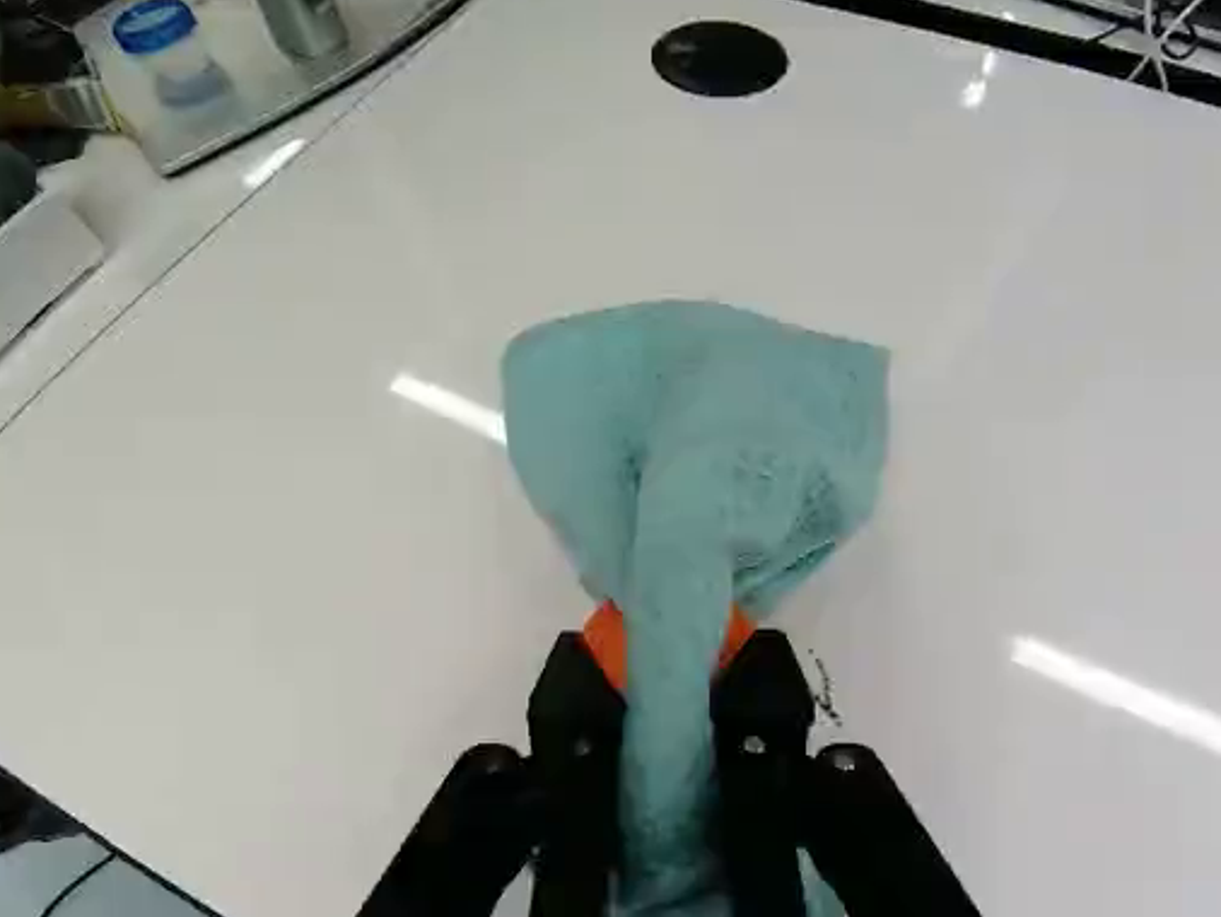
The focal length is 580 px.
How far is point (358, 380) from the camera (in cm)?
26.3
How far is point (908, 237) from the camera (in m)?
0.303
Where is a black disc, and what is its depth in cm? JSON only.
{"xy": [720, 59], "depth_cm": 37.2}
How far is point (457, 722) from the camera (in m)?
0.199
